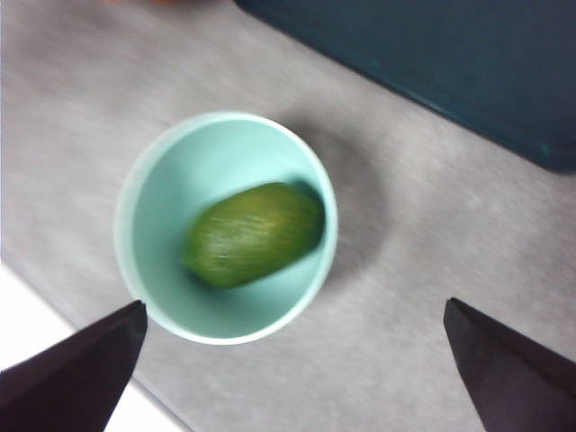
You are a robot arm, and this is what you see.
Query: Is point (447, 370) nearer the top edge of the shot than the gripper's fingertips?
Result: no
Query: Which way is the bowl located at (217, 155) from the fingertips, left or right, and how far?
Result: left by 4.7 cm
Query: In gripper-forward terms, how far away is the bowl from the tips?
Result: 13.2 cm
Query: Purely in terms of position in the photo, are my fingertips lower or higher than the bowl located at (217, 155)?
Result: lower
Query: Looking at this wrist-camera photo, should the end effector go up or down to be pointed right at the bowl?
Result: up
